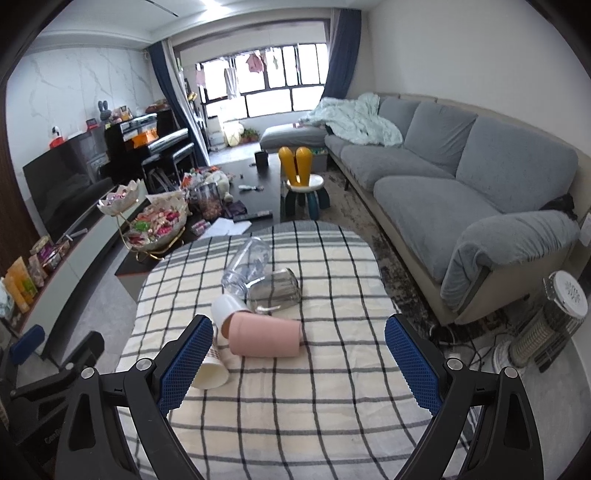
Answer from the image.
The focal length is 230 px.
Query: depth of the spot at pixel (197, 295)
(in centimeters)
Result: 46.4 centimeters
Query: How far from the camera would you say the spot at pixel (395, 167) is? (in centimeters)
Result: 119.9 centimeters
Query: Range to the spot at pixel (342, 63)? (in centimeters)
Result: 230.1 centimeters
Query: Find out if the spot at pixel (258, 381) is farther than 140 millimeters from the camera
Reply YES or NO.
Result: YES
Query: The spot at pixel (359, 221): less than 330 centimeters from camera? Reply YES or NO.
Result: YES
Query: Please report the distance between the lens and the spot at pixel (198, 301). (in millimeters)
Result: 453 millimeters
